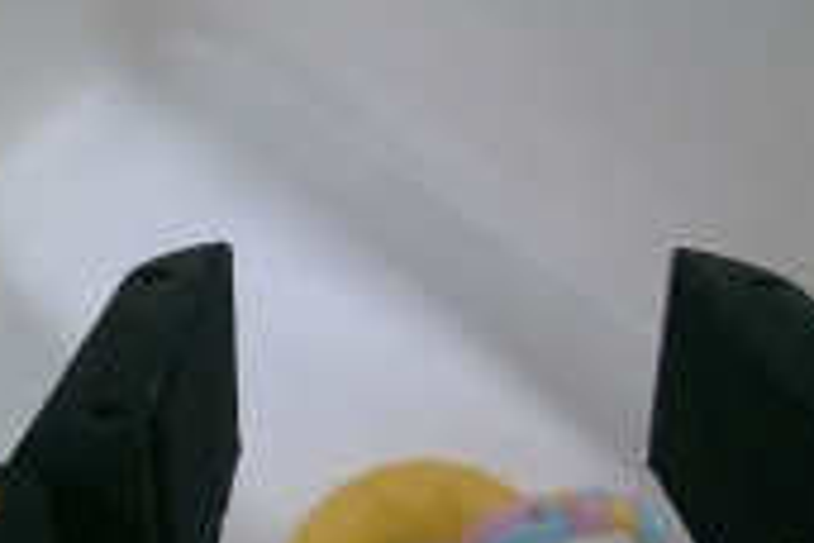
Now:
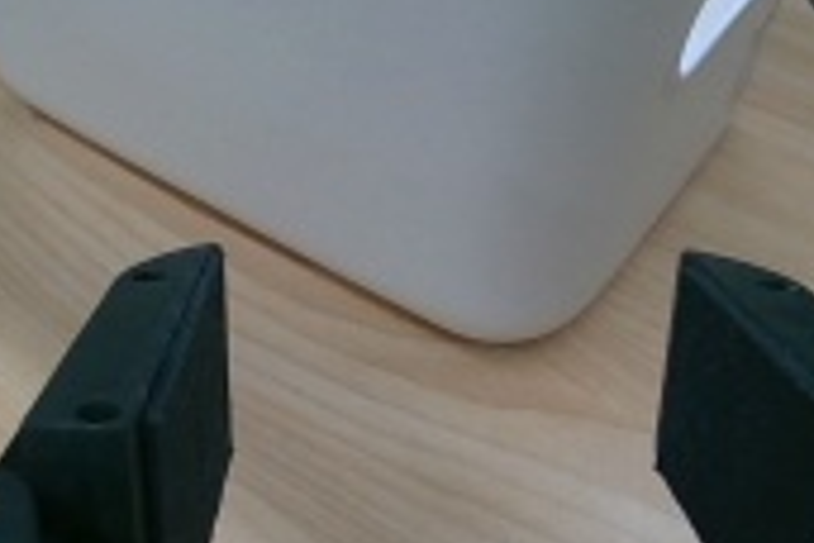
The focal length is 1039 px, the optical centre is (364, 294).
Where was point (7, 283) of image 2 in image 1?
out of view
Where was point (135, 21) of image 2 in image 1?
out of view
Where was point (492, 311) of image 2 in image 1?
out of view
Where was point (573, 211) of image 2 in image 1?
out of view
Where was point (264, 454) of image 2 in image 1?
out of view
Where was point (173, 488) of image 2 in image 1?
on the gripper
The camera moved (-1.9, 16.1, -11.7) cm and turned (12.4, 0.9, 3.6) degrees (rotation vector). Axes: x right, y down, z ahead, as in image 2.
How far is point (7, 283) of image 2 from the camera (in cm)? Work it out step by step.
In image 1: out of view, so can't triangulate
Depth: about 33.3 cm
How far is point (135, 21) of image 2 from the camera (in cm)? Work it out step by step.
In image 1: out of view, so can't triangulate
Depth: about 29.1 cm
